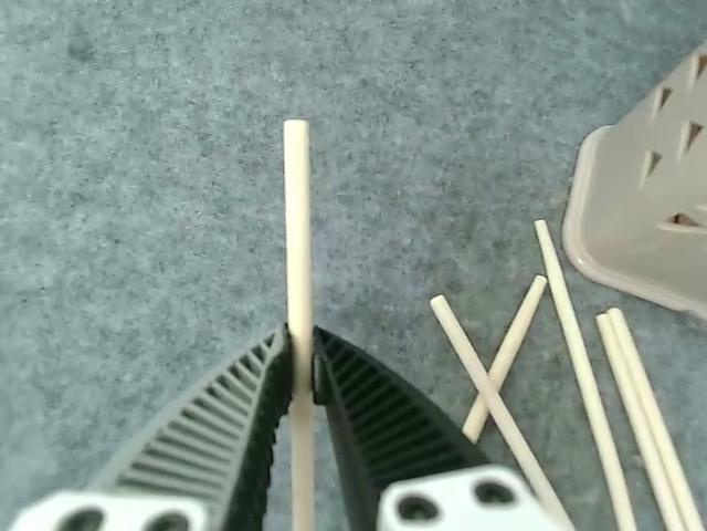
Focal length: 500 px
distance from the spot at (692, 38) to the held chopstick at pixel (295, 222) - 244 mm
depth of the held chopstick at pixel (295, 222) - 125 mm
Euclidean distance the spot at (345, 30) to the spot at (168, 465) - 197 mm
